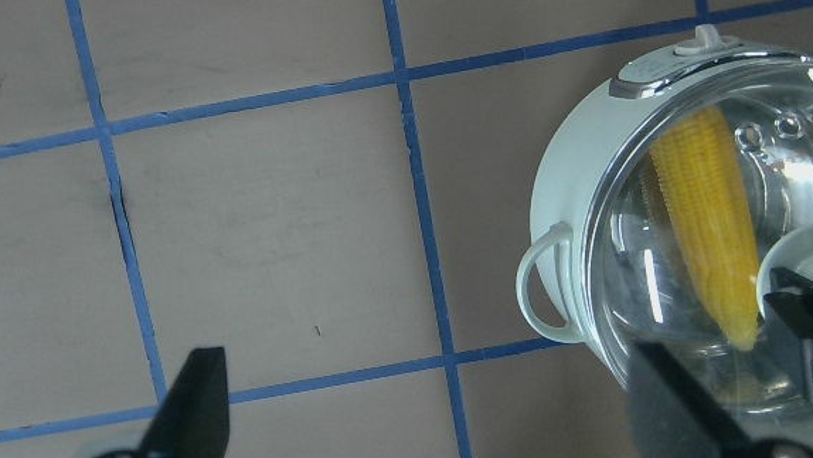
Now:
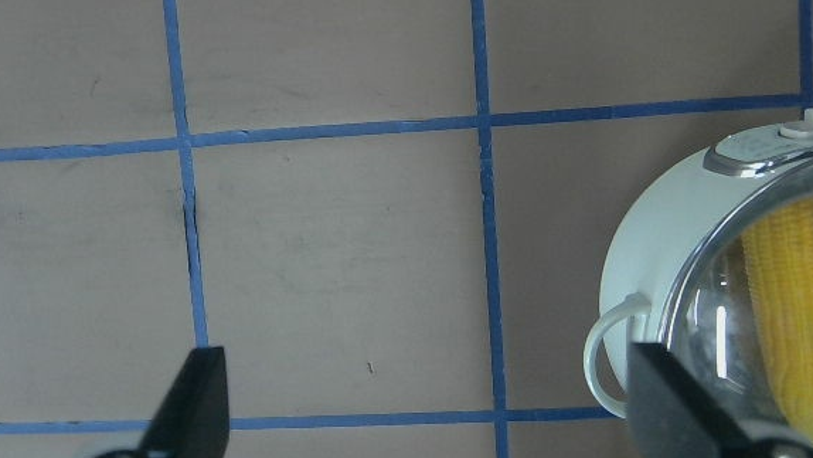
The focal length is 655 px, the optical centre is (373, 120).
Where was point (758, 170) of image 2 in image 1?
[657, 89]
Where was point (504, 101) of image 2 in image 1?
[420, 54]
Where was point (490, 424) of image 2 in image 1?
[441, 369]
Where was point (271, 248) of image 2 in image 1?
[205, 227]
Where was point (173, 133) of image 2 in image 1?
[90, 124]
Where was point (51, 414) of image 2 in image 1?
[1, 423]
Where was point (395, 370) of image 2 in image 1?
[344, 330]
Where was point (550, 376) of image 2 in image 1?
[492, 315]
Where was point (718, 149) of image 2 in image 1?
[621, 75]
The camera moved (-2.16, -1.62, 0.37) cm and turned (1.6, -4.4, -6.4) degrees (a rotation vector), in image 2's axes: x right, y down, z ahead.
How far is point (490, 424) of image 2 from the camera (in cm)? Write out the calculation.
In image 1: (441, 369)
Lens distortion: small
Corrected for the turn = (441, 369) rotated by (-1.6, 4.4, 6.4) degrees = (463, 402)
Disparity in x = 463 - 490 = -27 px
Pixels from centre = 463 - 373 = 90 px
Depth = (focal length * move right - pixels from centre * move ahead) / disparity = (655 * (-2.16) - 90 * 0.37) / (-27) = (-1414.8 - 33.3) / (-27) = -1448.1 / (-27) = 53.6 cm
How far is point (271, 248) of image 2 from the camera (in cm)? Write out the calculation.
In image 1: (205, 227)
Lens distortion: small
Corrected for the turn = (205, 227) rotated by (-1.6, 4.4, 6.4) degrees = (245, 227)
Disparity in x = 245 - 271 = -26 px
Pixels from centre = 245 - 373 = -128 px
Depth = (focal length * move right - pixels from centre * move ahead) / disparity = (655 * (-2.16) - (-128) * 0.37) / (-26) = (-1414.8 - (-47.36)) / (-26) = -1367.44 / (-26) = 52.6 cm
